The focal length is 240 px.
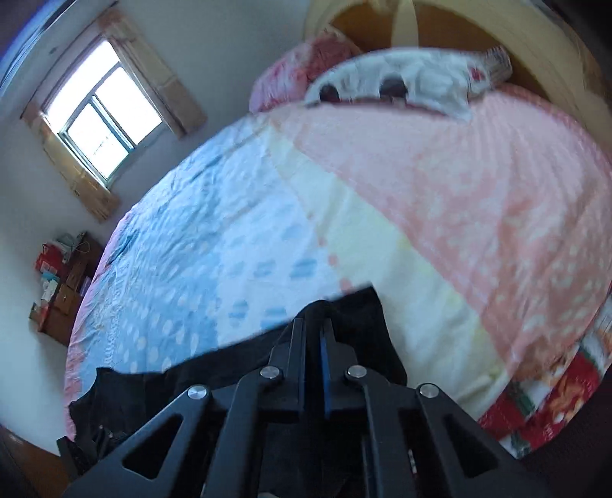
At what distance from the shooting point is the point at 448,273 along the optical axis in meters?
0.143

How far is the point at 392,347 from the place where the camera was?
5.14 inches

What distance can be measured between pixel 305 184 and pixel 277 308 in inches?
8.94

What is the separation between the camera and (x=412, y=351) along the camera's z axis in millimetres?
125

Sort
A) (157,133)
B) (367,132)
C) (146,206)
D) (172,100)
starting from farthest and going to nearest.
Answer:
(157,133)
(172,100)
(146,206)
(367,132)

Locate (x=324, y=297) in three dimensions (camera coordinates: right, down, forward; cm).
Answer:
(1.3, 2.8, 19.2)

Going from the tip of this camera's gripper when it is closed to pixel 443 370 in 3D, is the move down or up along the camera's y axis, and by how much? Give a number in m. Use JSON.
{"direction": "down", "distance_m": 0.026}

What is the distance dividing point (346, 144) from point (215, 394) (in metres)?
0.441

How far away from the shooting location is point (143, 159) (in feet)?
5.735

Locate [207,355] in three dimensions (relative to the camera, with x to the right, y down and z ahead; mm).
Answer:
(-93, 86, 192)

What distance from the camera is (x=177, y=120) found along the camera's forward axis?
156.4 centimetres

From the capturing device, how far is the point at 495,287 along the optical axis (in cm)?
11.3

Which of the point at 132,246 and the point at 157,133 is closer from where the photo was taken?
the point at 132,246

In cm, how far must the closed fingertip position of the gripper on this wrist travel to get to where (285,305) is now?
8.6

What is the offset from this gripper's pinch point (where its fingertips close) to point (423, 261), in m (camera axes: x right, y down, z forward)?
(0.086, -0.038, 0.033)

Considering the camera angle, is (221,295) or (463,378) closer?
(463,378)

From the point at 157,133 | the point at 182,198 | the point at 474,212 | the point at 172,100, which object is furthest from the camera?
the point at 157,133

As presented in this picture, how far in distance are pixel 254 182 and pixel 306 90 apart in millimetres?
637

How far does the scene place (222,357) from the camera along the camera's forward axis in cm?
18.7

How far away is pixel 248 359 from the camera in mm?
179

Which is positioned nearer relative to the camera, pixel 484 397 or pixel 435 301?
pixel 484 397

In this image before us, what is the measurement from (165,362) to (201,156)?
1048mm

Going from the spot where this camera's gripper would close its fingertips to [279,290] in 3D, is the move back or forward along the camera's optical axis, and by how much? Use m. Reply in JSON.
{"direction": "forward", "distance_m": 0.100}

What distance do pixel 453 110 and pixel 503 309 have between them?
37.9 cm

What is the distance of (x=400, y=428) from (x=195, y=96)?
7.983 ft

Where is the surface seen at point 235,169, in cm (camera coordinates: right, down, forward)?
(-20.6, -26.6, 60.4)

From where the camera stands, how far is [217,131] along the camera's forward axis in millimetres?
1862
